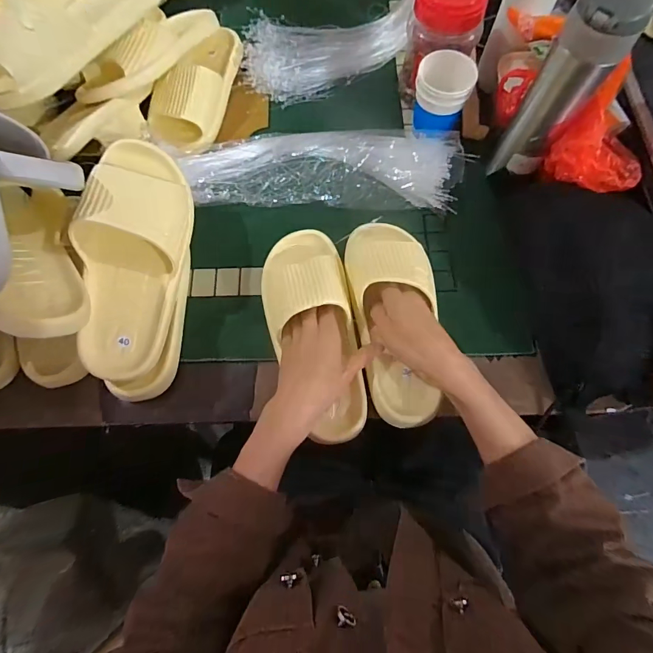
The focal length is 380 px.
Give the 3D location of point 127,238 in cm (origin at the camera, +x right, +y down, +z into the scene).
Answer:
(-20.6, -9.1, 39.7)

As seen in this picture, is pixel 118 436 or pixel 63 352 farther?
pixel 118 436

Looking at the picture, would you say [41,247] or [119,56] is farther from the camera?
[119,56]

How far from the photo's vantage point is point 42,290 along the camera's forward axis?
14.07 inches

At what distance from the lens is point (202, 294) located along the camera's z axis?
492 mm

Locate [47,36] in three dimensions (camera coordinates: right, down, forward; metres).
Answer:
(-0.317, -0.329, 0.436)

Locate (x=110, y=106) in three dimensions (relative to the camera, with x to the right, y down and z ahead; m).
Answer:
(-0.276, -0.281, 0.490)

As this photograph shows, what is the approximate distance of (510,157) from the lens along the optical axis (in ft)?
1.624

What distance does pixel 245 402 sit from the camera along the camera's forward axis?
1.458 ft

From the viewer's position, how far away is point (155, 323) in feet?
1.382

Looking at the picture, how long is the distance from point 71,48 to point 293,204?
312mm

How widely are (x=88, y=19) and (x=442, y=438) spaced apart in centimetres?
68.5

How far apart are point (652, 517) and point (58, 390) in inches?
56.27

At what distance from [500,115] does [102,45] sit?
0.515 meters

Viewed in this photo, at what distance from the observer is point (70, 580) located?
1.469ft

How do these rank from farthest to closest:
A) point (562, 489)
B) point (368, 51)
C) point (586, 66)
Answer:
point (368, 51) → point (586, 66) → point (562, 489)

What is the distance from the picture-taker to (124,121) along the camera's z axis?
1.693ft

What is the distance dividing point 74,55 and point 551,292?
624 mm

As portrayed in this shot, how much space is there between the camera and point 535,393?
445 millimetres

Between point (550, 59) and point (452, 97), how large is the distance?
0.366 ft

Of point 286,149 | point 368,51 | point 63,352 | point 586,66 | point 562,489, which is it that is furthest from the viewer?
point 368,51

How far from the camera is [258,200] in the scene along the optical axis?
0.520 metres

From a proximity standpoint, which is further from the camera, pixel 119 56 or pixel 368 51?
pixel 368 51
